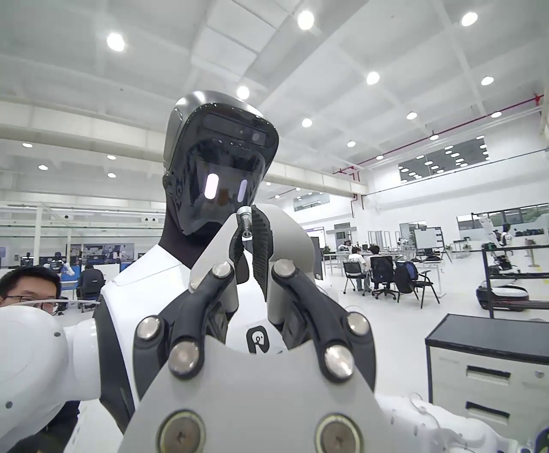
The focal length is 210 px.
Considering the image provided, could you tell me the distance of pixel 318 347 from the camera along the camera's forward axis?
61 mm

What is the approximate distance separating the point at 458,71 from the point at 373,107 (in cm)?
167.1

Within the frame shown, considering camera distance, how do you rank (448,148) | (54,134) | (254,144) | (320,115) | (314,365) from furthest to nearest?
(448,148), (320,115), (54,134), (254,144), (314,365)

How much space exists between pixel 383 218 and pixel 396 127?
9.833ft

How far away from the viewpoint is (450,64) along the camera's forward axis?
348.8cm

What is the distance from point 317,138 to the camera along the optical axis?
5636 millimetres

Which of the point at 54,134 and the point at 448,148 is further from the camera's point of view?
the point at 448,148

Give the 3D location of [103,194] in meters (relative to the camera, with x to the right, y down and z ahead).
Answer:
(-4.623, -0.746, 5.856)

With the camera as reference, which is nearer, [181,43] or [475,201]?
[181,43]

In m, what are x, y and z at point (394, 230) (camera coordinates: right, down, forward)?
(4.248, 0.350, 6.558)

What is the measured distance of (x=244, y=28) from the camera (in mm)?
2933

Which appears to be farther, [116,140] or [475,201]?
[475,201]

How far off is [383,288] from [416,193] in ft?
12.48

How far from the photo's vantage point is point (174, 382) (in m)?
0.05

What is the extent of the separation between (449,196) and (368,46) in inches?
188.91

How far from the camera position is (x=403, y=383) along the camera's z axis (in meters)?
1.68

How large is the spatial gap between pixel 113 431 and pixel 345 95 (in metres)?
5.73

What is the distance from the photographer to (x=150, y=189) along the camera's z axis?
6167 mm

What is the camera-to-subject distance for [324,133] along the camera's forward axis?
17.975ft

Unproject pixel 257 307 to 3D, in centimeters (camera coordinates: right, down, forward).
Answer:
(-1.1, 11.9, 28.1)

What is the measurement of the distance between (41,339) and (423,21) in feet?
16.29

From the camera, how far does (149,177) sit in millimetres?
5920

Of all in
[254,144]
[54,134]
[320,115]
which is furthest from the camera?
[320,115]
